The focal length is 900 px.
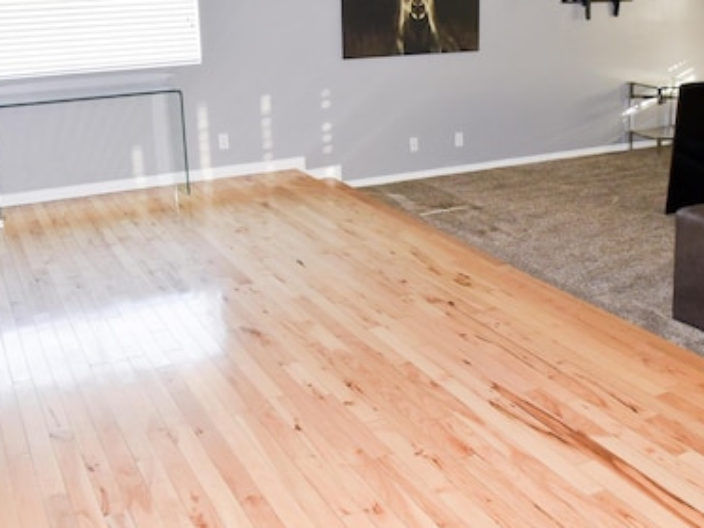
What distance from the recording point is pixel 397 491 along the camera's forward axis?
2572 mm

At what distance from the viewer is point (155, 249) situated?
15.8 ft

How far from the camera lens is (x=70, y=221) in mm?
5435

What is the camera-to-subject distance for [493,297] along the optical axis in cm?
392

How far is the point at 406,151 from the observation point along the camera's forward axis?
272 inches

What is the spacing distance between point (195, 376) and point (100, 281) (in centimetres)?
127

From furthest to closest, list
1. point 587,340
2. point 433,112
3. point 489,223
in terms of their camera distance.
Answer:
1. point 433,112
2. point 489,223
3. point 587,340

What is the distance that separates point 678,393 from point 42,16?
14.8ft

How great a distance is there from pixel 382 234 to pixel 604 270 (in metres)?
1.22

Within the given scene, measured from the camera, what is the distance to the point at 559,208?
603 cm

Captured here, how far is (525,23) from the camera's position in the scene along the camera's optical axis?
23.0ft

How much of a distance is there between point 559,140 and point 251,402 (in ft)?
16.7

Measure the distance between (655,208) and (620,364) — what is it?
3.04 meters

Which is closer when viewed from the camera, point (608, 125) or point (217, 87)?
point (217, 87)

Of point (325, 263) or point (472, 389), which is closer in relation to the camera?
point (472, 389)

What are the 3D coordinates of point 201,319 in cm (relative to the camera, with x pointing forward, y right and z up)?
(384, -62, -23)

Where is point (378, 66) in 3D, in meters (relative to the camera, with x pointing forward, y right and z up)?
(6.61, 0.20, 1.46)

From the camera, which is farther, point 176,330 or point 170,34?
point 170,34

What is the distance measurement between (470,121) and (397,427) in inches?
179

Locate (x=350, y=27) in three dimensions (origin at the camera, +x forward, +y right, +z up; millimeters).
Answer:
(6403, -14, 1702)

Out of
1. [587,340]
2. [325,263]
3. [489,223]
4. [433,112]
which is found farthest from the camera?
[433,112]

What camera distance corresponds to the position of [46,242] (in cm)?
505

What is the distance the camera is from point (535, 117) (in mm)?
7311
